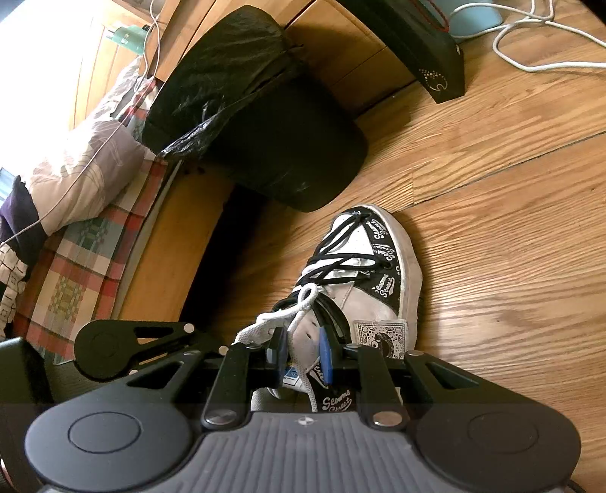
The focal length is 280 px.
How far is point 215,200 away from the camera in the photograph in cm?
57.3

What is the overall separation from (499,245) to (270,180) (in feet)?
1.050

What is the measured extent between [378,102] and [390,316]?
469 millimetres

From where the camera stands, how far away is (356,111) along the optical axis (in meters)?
0.513

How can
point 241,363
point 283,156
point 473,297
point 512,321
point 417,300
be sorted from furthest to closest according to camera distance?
point 283,156 > point 417,300 > point 473,297 > point 512,321 > point 241,363

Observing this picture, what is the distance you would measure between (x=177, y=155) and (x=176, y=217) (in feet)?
0.664

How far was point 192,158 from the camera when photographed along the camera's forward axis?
33.3 cm

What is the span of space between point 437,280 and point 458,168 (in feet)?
0.443

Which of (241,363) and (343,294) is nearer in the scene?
(241,363)

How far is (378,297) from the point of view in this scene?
0.218m

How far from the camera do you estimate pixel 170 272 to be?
18.70 inches

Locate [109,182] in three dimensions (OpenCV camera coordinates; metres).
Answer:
(-0.324, -0.145, 0.375)

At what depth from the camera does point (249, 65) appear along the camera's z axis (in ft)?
0.862

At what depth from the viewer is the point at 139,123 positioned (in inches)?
18.81

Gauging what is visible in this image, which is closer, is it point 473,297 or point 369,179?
point 473,297

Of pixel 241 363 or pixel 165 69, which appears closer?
pixel 241 363

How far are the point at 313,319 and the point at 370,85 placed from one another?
495mm

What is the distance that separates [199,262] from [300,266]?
22.1 cm

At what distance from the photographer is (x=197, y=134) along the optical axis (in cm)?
30.1

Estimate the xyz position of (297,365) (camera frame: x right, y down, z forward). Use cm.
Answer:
(-0.3, 5.1, 14.4)

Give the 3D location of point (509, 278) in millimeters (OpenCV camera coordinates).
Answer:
(159, 7, 175)

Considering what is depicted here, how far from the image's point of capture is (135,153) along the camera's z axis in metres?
0.407

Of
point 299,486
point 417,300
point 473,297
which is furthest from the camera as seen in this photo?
point 417,300
